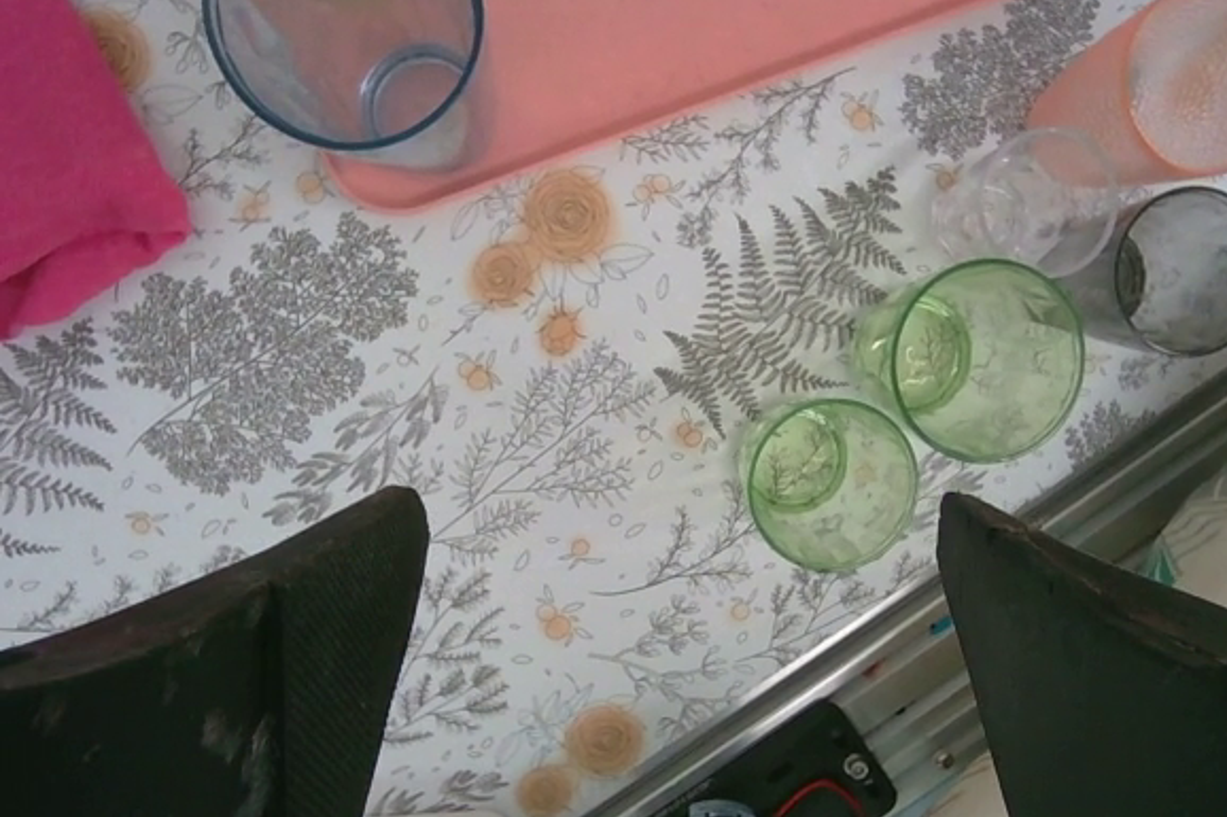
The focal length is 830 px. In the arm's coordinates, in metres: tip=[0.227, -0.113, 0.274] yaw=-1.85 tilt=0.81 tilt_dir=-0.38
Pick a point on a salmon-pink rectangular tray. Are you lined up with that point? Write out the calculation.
Salmon-pink rectangular tray: pixel (640, 7)
Spot straight below the gripper: (630, 407)
Offset right in the picture ≈ 0.005 m
Offset up in the picture ≈ 0.192 m
Picture right, in the arm's axes = (cos(yaw), sin(yaw)) = (cos(-1.85), sin(-1.85)) = (-0.276, -0.961)
Picture up, in the arm's axes = (-sin(yaw), cos(yaw)) = (0.961, -0.276)
Move = offset right × picture right + offset up × picture up = 0.005 × (-0.276, -0.961) + 0.192 × (0.961, -0.276) = (0.183, -0.058) m
Target = tip + move = (0.227, -0.113) + (0.183, -0.058) = (0.410, -0.171) m
Distance to move = √(0.183² + (-0.058)²) = 0.192 m
Lined up (within 0.02 m)? 0.192 ≥ 0.02, so no
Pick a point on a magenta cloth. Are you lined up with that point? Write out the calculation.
Magenta cloth: pixel (92, 209)
Spot straight below the gripper: (630, 407)
Offset right in the picture ≈ -0.231 m
Offset up in the picture ≈ 0.090 m
Picture right, in the arm's axes = (cos(yaw), sin(yaw)) = (cos(-1.85), sin(-1.85)) = (-0.276, -0.961)
Picture up, in the arm's axes = (-sin(yaw), cos(yaw)) = (0.961, -0.276)
Move = offset right × picture right + offset up × picture up = -0.231 × (-0.276, -0.961) + 0.090 × (0.961, -0.276) = (0.150, 0.197) m
Target = tip + move = (0.227, -0.113) + (0.150, 0.197) = (0.377, 0.084) m
Distance to move = √(0.150² + 0.197²) = 0.248 m
Lined up (within 0.02 m)? 0.248 ≥ 0.02, so no
